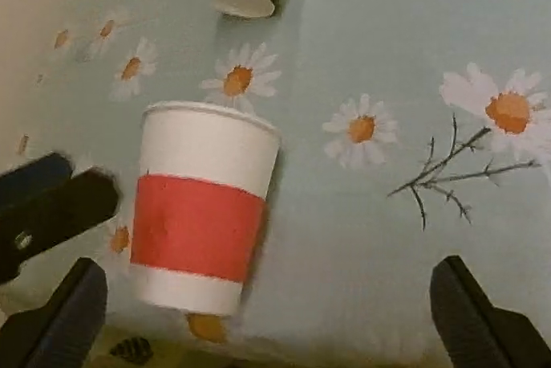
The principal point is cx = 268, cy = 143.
Question: In cm, what is the displacement from the camera's optical center to the red-banded cup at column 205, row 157? Use the axes x right, y down, z forward.
Answer: (-2.5, 0.9, 21.2)

